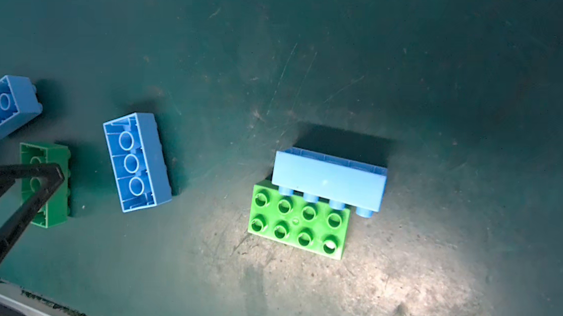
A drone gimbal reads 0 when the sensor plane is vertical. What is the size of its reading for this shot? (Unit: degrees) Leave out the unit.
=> 72
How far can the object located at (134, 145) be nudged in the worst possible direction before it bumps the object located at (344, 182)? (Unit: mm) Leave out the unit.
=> 88
